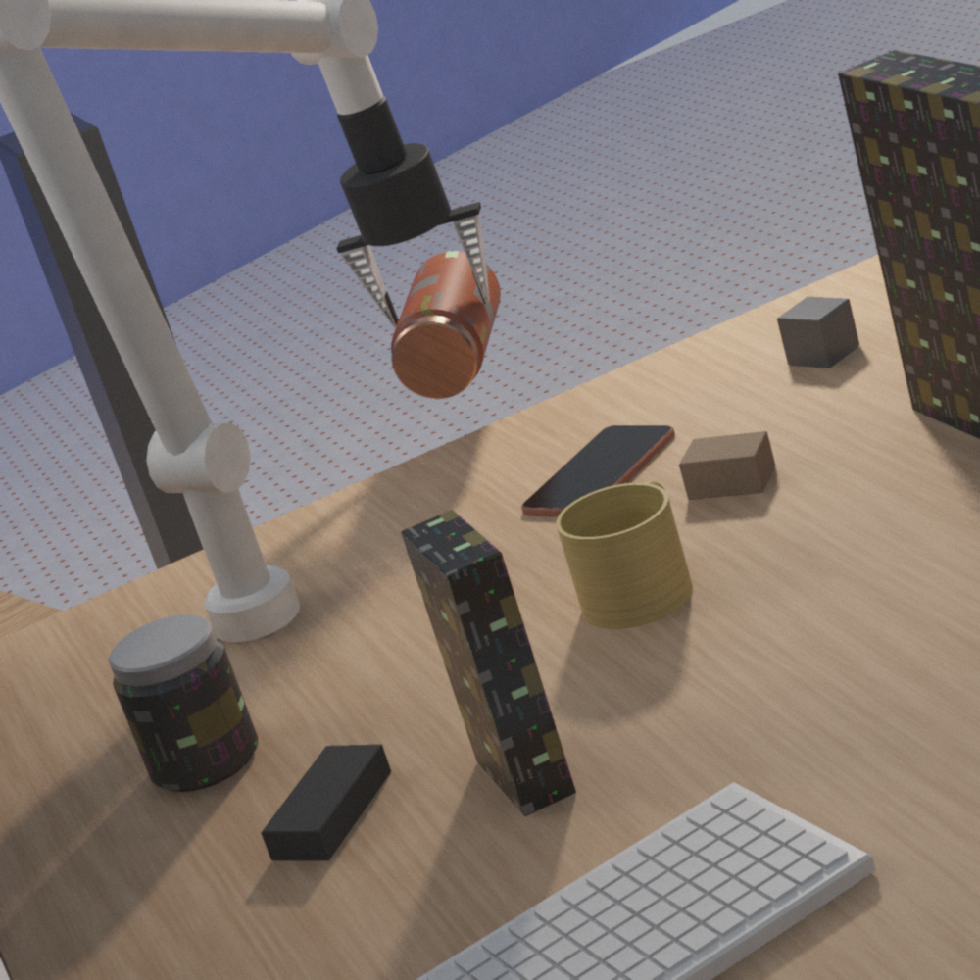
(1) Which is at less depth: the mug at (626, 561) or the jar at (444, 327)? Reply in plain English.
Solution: That's the mug.
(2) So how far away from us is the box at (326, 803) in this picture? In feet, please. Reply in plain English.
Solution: The camera is 4.9 ft from the box at (326, 803).
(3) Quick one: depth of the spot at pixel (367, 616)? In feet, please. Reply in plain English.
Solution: Its depth is about 5.8 ft.
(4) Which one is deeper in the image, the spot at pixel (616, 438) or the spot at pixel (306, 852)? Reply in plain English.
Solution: The farther one is the spot at pixel (616, 438).
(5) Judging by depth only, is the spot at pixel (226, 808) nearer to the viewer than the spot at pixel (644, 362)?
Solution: Yes.
